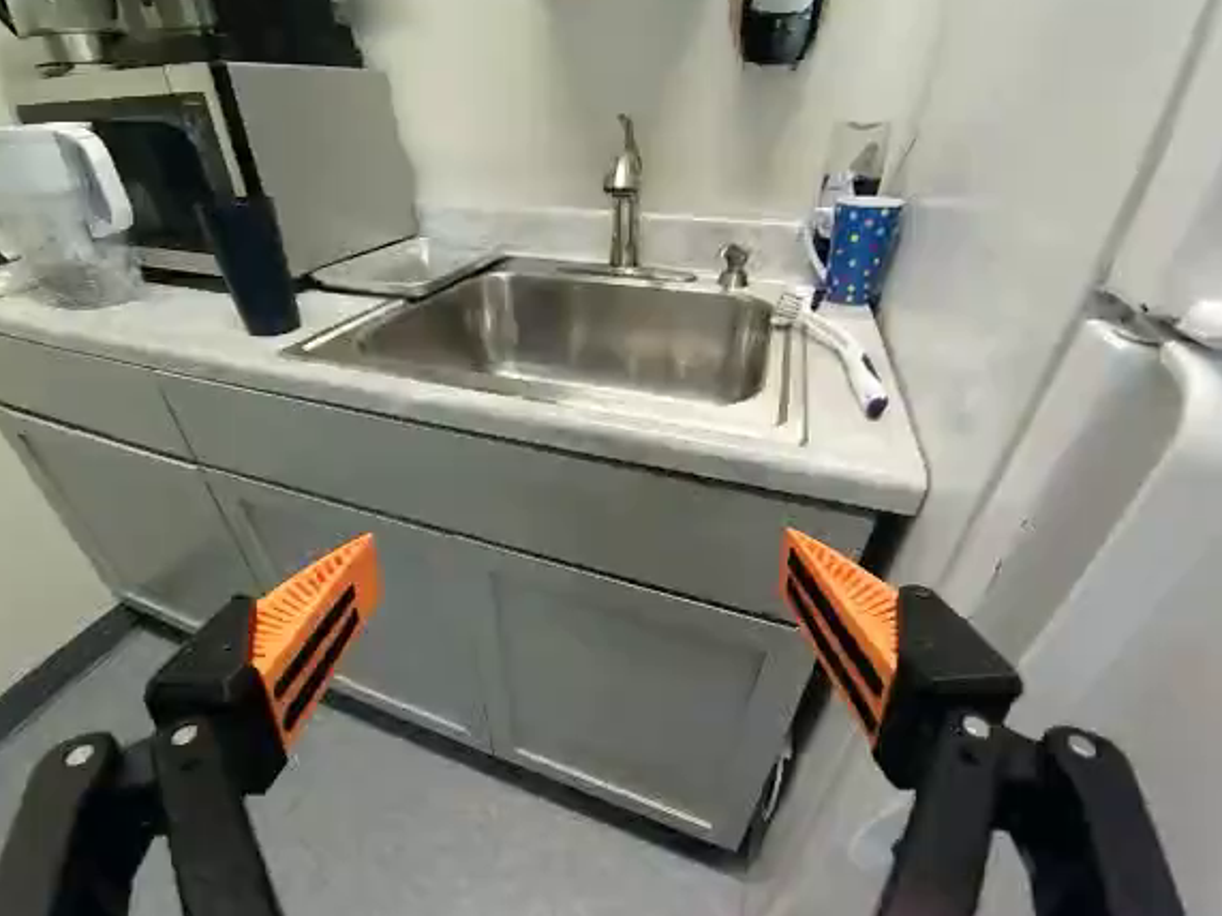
Q: What would a ruler say the dark cup is, lengthwise?
A: 6.4in.
Q: Before the grasp: does the dark cup fit within a 4.6in grip aperture? Yes or no?
A: Yes.
Q: I'm trying to tell which is farther from the camera, the polka-dotted mug or the faucet at (625, 174).
A: The faucet.
